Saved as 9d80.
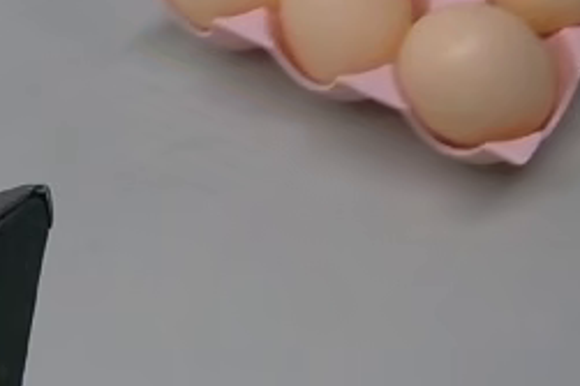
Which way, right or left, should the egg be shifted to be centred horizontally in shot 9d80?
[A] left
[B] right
[A]
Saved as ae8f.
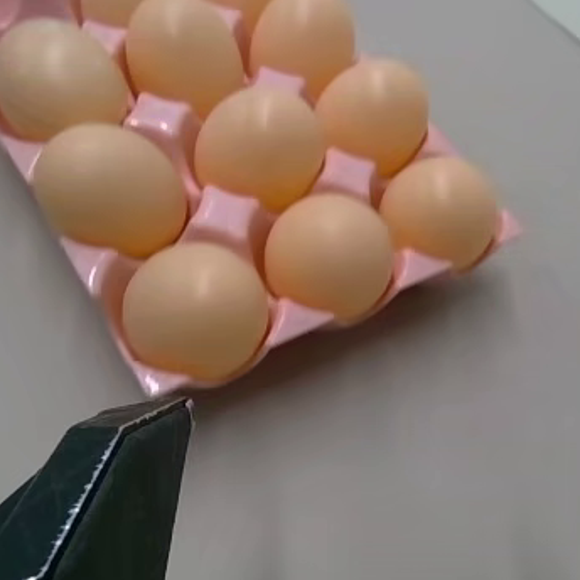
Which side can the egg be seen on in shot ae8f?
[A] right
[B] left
[B]
